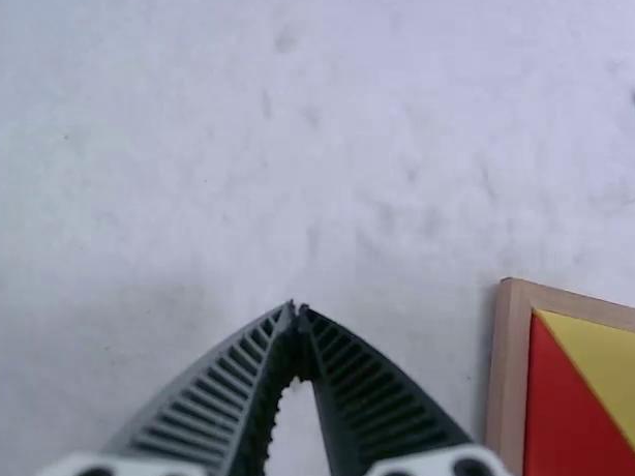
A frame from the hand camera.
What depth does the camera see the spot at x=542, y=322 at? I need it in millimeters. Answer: 157
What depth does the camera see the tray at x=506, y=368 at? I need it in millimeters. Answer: 151
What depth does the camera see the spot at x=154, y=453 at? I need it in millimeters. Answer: 82
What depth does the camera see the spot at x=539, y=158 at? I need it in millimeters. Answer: 182
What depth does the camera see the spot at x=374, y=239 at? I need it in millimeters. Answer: 162
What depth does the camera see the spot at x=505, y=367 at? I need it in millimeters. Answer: 151
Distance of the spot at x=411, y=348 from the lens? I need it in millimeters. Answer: 156
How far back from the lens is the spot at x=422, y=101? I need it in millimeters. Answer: 179
